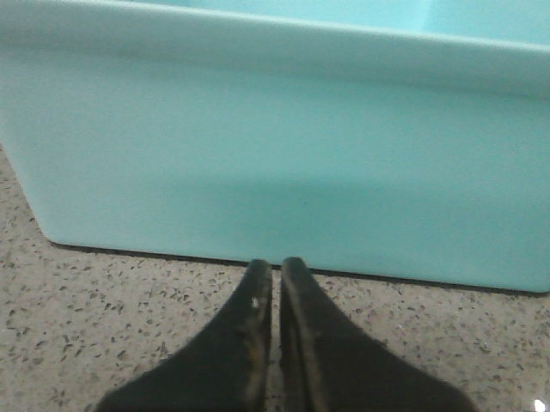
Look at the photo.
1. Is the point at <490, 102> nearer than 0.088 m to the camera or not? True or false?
false
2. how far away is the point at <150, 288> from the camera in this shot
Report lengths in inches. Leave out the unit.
7
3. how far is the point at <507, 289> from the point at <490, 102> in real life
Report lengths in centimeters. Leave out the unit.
9
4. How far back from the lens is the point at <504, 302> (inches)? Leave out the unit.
7
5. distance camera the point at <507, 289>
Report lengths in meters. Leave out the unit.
0.18
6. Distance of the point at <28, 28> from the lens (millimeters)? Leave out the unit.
117
